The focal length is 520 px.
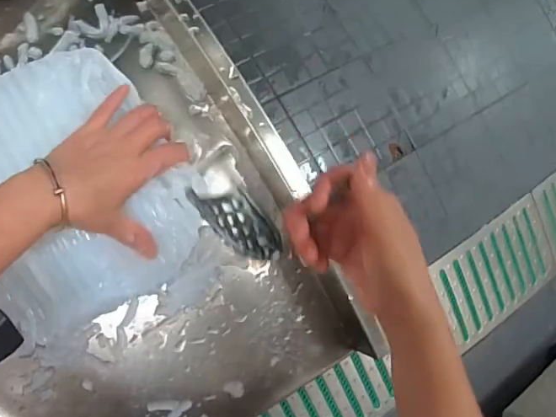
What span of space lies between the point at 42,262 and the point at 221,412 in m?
0.22

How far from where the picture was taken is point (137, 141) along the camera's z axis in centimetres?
41.2

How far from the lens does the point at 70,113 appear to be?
0.43 meters

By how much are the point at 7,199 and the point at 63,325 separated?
0.15 metres

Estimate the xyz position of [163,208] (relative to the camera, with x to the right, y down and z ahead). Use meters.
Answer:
(-0.095, -0.001, 0.430)

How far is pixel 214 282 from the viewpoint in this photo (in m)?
0.47

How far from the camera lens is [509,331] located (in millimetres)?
1470

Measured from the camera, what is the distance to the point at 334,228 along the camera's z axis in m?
0.37

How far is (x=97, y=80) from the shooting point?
443 millimetres

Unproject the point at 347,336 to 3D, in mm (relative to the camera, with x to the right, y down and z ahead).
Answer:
(72, 125, 506)

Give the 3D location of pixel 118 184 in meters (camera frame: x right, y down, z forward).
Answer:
(-0.122, -0.020, 0.390)

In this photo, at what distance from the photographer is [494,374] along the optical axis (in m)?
1.33

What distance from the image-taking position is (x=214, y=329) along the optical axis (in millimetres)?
466

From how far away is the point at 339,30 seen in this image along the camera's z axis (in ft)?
4.52
